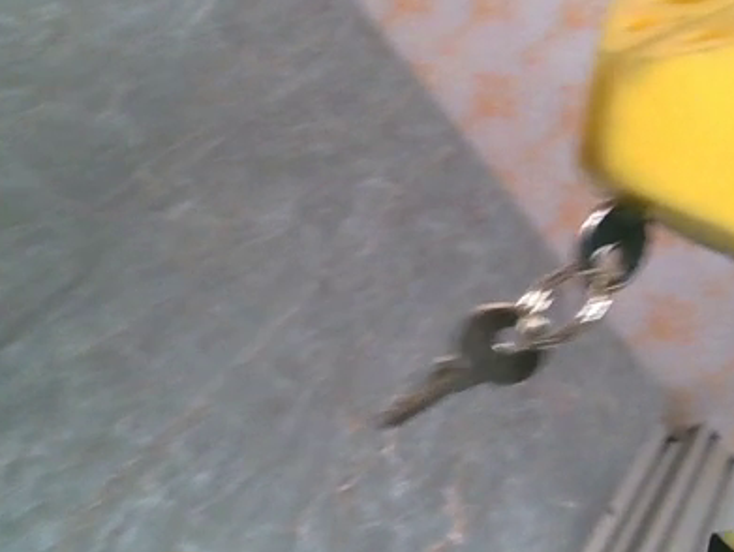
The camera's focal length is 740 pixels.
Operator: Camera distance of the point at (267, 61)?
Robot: 600 mm
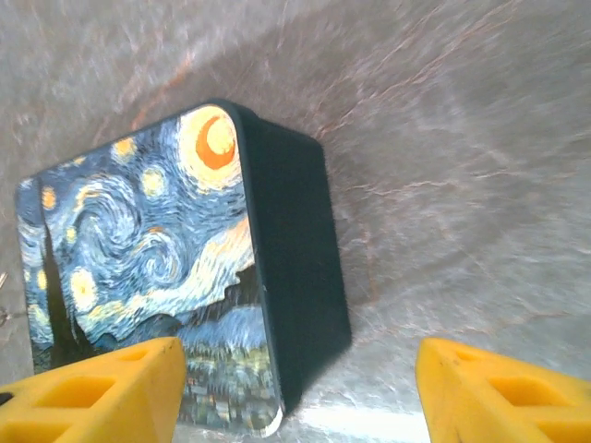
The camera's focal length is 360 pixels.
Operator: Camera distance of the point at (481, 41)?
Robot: 158 mm
